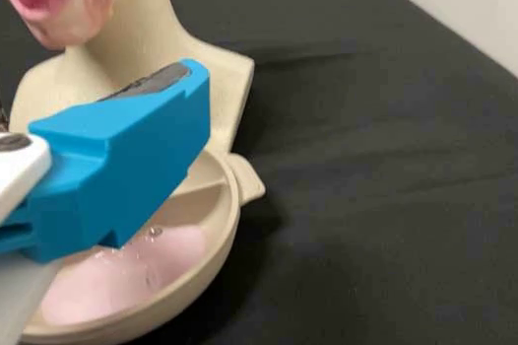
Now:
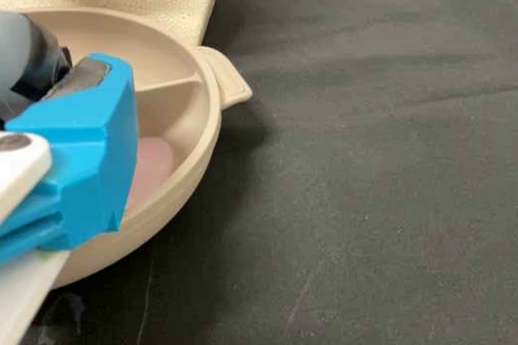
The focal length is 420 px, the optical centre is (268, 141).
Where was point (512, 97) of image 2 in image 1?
[488, 184]
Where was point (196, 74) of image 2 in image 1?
[223, 177]
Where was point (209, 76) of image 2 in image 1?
[231, 178]
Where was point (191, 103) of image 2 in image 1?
[219, 200]
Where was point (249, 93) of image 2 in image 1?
[263, 190]
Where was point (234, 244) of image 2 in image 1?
[252, 313]
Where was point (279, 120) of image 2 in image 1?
[291, 209]
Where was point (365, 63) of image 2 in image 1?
[364, 157]
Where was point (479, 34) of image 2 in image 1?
[463, 129]
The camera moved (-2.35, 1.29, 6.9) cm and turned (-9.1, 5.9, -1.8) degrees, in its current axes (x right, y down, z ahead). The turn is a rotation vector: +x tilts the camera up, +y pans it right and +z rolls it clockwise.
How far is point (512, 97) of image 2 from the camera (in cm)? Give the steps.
Same point in image 1: (488, 184)
Lens distortion: small
Corrected for the turn = (488, 184) rotated by (9.1, -5.9, 1.8) degrees = (434, 123)
Disparity in x = 434 − 512 = -78 px
Pixels from centre = 434 − 268 = 166 px
Depth = (focal length × move right − pixels from centre × move ahead) ÷ disparity = (420 × (-2.35) − 166 × 6.9) ÷ (-78) = (-987 − 1145.4) ÷ (-78) = -2132.4 ÷ (-78) = 27.3 cm
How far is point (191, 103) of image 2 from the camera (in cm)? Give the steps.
Same point in image 1: (219, 200)
Lens distortion: small
Corrected for the turn = (219, 200) rotated by (9.1, -5.9, 1.8) degrees = (174, 131)
Disparity in y = 131 − 103 = 28 px
Pixels from centre = 131 − 141 = -10 px
Depth = (focal length × move down − pixels from centre × move ahead) ÷ disparity = (420 × 1.29 − (-10) × 6.9) ÷ 28 = (541.8 − (-69)) ÷ 28 = 610.8 ÷ 28 = 21.8 cm
